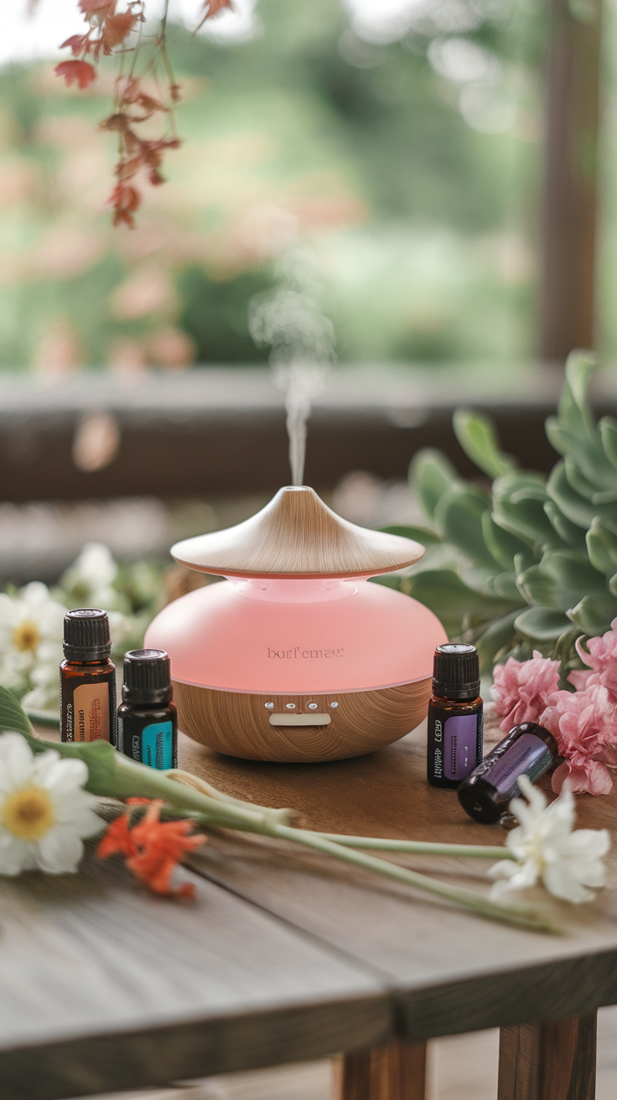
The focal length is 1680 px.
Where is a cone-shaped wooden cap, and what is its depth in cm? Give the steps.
Location: (297, 545)
Endpoints: (172, 547), (422, 547)
Size in the image = 422 − 172 = 250 px
True size ≈ 13.0 cm
Depth = focal length × true size / size in the image = 1680 × 13.0 / 250 = 87.4 cm
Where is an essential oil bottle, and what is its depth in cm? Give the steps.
Location: (454, 716)
Endpoints: (450, 788), (458, 645)
Size in the image = √((458 − 450)² + (788 − 645)²) = 143 px
True size ≈ 7.2 cm
Depth = focal length × true size / size in the image = 1680 × 7.2 / 143 = 84.6 cm
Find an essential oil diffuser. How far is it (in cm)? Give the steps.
Location: (297, 638)
Endpoints: (163, 609), (431, 665)
Size in the image = √((431 − 163)² + (665 − 609)²) = 274 px
True size ≈ 14.0 cm
Depth = focal length × true size / size in the image = 1680 × 14.0 / 274 = 85.8 cm
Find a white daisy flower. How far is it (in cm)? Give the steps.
Location: (551, 848)
Endpoints: (513, 799), (591, 900)
Size in the image = √((591 − 513)² + (900 − 799)²) = 128 px
True size ≈ 5.4 cm
Depth = focal length × true size / size in the image = 1680 × 5.4 / 128 = 70.9 cm
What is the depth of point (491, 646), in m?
0.978
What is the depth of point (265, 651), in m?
0.851
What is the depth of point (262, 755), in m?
0.863
